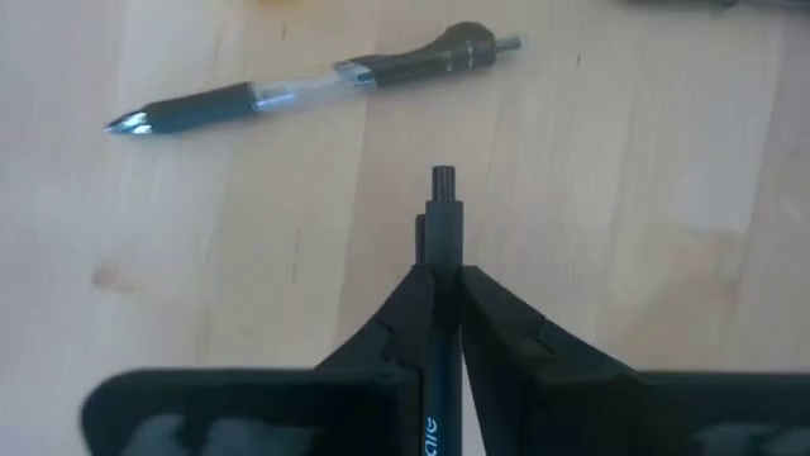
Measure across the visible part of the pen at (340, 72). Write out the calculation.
Physical size ≈ 14.4 cm
Endpoints: (112, 121), (517, 35)
Size in pixels = √((517 - 112)² + (121 - 35)²) = 414 px
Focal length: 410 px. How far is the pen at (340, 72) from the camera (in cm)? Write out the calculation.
Depth = focal length × physical size / size in pixels = 410 × 14.4 / 414 = 14.3 cm
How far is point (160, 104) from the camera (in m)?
0.138
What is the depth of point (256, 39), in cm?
14.2
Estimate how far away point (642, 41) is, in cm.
13.7
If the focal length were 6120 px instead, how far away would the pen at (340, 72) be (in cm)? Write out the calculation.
Depth = focal length × physical size / size in pixels = 6120 × 14.4 / 414 = 212.9 cm
